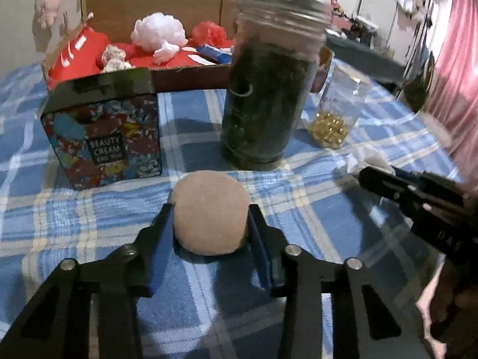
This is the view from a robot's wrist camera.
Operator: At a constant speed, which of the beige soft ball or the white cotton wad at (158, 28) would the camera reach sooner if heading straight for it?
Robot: The beige soft ball.
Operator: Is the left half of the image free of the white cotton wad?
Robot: No.
